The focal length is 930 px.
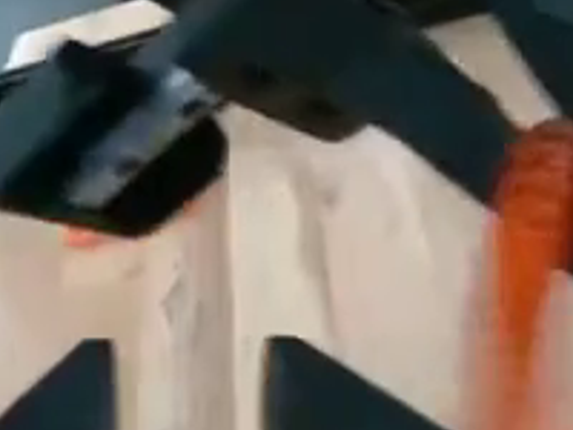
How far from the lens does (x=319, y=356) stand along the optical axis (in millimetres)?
103

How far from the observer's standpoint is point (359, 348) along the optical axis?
40.7cm

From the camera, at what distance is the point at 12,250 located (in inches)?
20.67

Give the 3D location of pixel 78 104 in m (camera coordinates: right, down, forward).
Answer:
(-0.040, -0.021, 0.174)

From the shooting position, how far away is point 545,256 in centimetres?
14.4

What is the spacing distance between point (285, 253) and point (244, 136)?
121 millimetres

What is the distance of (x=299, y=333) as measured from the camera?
42.1 centimetres

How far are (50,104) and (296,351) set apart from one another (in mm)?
93

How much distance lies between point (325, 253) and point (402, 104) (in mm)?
299

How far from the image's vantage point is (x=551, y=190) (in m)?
0.142

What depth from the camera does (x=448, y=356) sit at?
15.49 inches

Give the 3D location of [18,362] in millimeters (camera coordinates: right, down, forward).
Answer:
(-133, 73, 445)

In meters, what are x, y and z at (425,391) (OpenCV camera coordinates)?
(0.052, 0.069, 0.381)

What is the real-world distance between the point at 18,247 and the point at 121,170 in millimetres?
358

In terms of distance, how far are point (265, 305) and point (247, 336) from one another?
2.1cm

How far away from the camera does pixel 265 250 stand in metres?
0.472

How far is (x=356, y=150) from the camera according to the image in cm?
52.2
